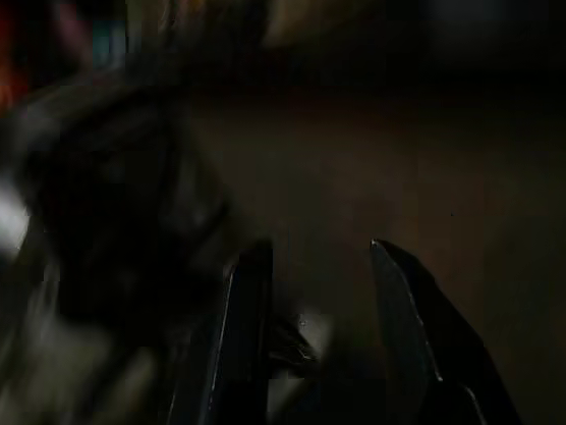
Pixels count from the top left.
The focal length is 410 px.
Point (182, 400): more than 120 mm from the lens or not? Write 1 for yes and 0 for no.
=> 0
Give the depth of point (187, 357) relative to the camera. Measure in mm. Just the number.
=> 72
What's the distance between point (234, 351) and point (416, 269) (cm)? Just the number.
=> 4.3
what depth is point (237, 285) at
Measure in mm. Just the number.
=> 84
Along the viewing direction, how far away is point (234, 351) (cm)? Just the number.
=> 7.1
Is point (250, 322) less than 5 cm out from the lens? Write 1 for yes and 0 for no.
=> 0
